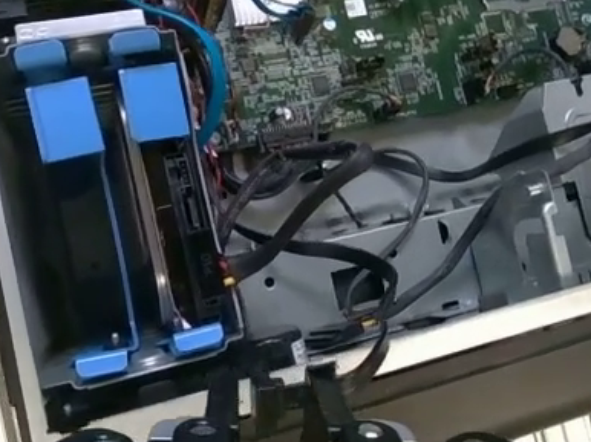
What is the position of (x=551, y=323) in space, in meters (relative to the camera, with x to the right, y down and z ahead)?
(0.091, 0.037, 0.230)

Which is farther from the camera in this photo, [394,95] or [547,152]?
[394,95]

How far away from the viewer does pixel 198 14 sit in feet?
0.972

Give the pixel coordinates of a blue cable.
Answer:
(215, 68)

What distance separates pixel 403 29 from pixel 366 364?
26.2 centimetres

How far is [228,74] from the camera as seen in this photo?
1.163 ft

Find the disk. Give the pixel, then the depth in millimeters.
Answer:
[170, 214], 207 millimeters

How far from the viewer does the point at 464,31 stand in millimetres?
411

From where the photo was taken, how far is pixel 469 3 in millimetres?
414

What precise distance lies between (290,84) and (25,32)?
195 millimetres

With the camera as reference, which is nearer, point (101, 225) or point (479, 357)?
point (479, 357)

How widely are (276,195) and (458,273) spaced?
0.385 feet

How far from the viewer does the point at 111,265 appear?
1.082ft

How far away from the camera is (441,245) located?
0.298 metres

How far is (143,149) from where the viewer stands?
20.6 centimetres

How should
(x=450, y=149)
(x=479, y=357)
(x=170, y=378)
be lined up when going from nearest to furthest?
1. (x=170, y=378)
2. (x=479, y=357)
3. (x=450, y=149)

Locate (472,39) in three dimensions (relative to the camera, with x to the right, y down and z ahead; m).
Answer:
(0.116, -0.121, 0.413)

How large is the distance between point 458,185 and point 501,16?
12.3 centimetres

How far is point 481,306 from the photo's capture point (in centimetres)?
29.6
